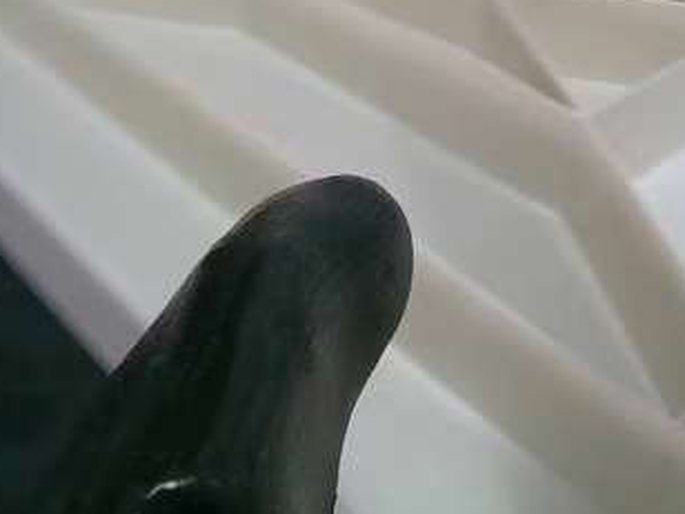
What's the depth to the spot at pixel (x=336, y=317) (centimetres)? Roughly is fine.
8 centimetres

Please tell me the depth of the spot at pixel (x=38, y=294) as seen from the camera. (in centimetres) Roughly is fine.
21 centimetres

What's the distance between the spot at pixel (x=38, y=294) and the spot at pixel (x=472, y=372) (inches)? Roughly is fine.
4 inches

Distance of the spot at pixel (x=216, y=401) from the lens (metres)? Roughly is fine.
0.07 metres

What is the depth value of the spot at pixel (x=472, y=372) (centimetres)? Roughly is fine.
15 centimetres

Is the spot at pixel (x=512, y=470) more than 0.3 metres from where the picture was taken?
no

